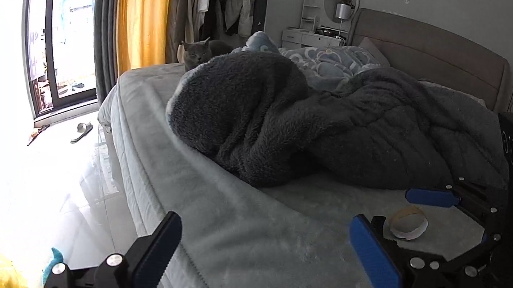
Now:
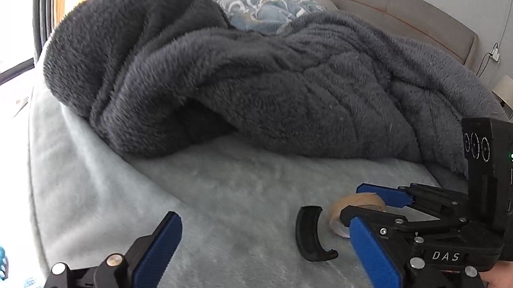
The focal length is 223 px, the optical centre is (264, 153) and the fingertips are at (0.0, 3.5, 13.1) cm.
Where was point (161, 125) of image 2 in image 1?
[284, 164]
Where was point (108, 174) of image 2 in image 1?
[244, 195]
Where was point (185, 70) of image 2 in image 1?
[306, 129]
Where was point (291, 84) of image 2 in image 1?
[363, 137]
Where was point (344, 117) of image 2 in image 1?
[397, 158]
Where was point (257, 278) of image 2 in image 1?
[350, 257]
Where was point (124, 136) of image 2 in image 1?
[258, 170]
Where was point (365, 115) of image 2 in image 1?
[411, 156]
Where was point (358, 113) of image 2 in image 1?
[406, 155]
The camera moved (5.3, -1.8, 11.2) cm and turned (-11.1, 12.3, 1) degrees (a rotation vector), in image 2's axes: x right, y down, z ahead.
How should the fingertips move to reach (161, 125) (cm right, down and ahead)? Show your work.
Match in image 1: (284, 164)
Lens distortion: too large to triangulate
Estimated depth ~ 17.4 cm
Right of the camera ~ -8.7 cm
Down from the camera ~ -2.4 cm
Offset = (right, down, depth) - fingertips = (-8.7, -2.4, 17.4) - (0.0, 3.5, 13.1) = (-8.7, -5.9, 4.3) cm
Between the fingers? no
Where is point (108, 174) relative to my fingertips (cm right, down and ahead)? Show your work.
Match in image 1: (244, 195)
Lens distortion: too large to triangulate
Estimated depth ~ 16.3 cm
Right of the camera ~ -13.9 cm
Down from the camera ~ 1.9 cm
Offset = (right, down, depth) - fingertips = (-13.9, 1.9, 16.3) - (0.0, 3.5, 13.1) = (-13.9, -1.6, 3.2) cm
Between the fingers? no
